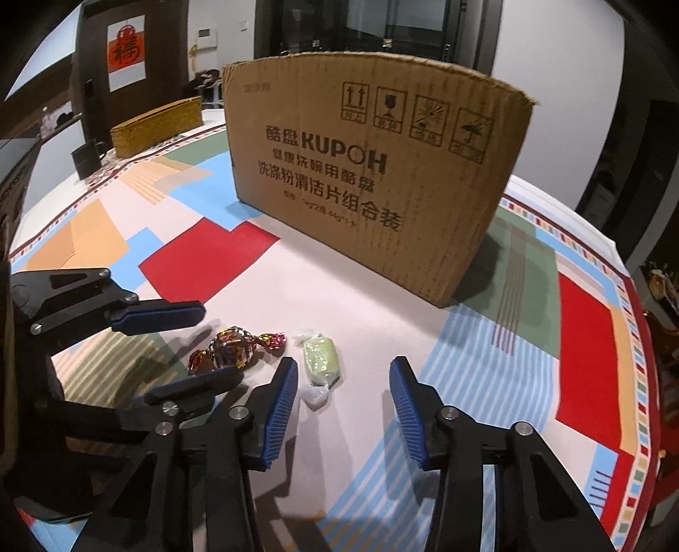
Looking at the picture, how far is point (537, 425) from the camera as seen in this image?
11.8 centimetres

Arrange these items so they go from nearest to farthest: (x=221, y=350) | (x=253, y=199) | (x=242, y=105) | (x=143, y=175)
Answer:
(x=221, y=350)
(x=242, y=105)
(x=253, y=199)
(x=143, y=175)

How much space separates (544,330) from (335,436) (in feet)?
0.603

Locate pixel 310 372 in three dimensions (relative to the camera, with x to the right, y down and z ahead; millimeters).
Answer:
(-18, 43, 138)

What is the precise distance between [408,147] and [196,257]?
181 millimetres

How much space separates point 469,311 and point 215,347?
17.0cm

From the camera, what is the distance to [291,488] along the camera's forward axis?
0.098 meters

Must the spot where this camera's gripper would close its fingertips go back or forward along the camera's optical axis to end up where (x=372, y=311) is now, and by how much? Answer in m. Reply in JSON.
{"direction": "forward", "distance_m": 0.042}

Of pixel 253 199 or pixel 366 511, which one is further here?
pixel 253 199

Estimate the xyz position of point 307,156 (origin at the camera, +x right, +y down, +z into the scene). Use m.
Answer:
(-0.024, -0.092, 0.158)

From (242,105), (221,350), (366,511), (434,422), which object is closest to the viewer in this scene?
(434,422)

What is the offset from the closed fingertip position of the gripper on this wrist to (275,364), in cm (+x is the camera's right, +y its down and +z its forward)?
(-4.0, 0.5, 1.3)

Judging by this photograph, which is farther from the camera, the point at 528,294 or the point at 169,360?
the point at 528,294

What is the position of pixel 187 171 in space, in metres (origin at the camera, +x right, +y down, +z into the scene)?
(-0.238, -0.186, 0.318)

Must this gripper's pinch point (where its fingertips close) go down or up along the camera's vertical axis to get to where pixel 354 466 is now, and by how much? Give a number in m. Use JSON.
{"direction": "down", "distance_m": 0.049}

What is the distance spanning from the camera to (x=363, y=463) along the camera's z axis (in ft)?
0.359

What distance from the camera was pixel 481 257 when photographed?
22.1 cm

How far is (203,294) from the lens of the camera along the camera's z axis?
0.171 m

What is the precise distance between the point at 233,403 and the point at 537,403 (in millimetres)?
190

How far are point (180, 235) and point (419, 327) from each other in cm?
22.5

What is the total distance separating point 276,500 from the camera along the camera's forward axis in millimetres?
93

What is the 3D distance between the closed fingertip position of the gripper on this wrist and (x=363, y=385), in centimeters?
2.0

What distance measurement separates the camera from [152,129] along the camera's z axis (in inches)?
16.89

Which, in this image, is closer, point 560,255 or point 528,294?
point 528,294

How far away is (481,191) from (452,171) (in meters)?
0.017

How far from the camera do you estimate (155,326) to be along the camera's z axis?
116 millimetres

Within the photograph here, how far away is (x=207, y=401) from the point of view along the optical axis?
0.331ft
